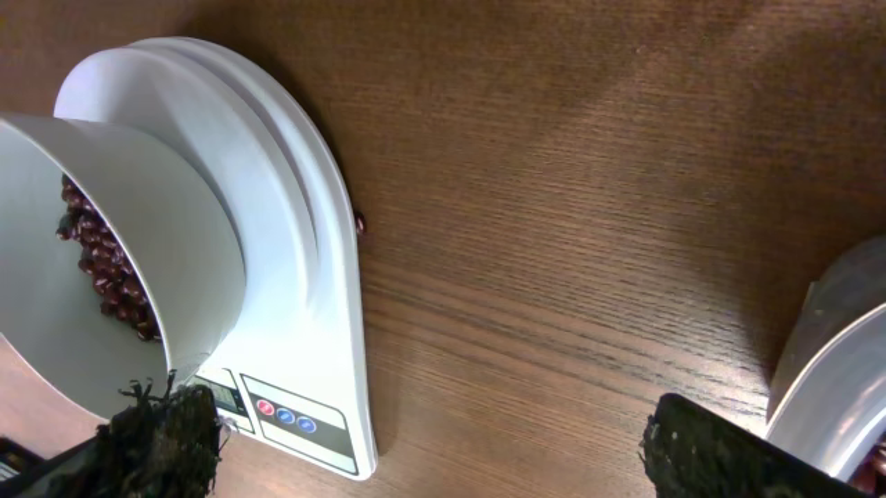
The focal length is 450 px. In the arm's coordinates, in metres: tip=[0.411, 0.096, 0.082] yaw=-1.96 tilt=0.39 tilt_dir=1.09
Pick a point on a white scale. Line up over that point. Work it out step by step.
White scale: pixel (173, 87)
Spot straight below the gripper: (530, 256)
Offset right in the image ≈ -0.125 m
Offset up in the image ≈ 0.060 m
Image right, in the arm's axes = (cos(yaw), sin(yaw)) = (cos(-1.96), sin(-1.96)) = (-0.379, -0.925)
Image up, in the arm's axes = (-sin(yaw), cos(yaw)) = (0.925, -0.379)
Move = offset right * image right + offset up * image up = -0.125 * (-0.379, -0.925) + 0.060 * (0.925, -0.379) = (0.103, 0.093) m
Target = tip + move = (0.411, 0.096) + (0.103, 0.093) = (0.514, 0.189) m
Distance to move = sqrt(0.103^2 + 0.093^2) = 0.139 m
Lined up to begin with (within 0.02 m)? 0.139 >= 0.02, so no
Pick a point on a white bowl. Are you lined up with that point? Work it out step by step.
White bowl: pixel (158, 206)
Spot straight below the gripper: (530, 256)
Offset right in the image ≈ -0.107 m
Offset up in the image ≈ 0.025 m
Image right, in the arm's axes = (cos(yaw), sin(yaw)) = (cos(-1.96), sin(-1.96)) = (-0.379, -0.925)
Image up, in the arm's axes = (-sin(yaw), cos(yaw)) = (0.925, -0.379)
Move = offset right * image right + offset up * image up = -0.107 * (-0.379, -0.925) + 0.025 * (0.925, -0.379) = (0.064, 0.090) m
Target = tip + move = (0.411, 0.096) + (0.064, 0.090) = (0.475, 0.186) m
Distance to move = sqrt(0.064^2 + 0.090^2) = 0.110 m
Lined up (within 0.02 m)? 0.110 >= 0.02, so no
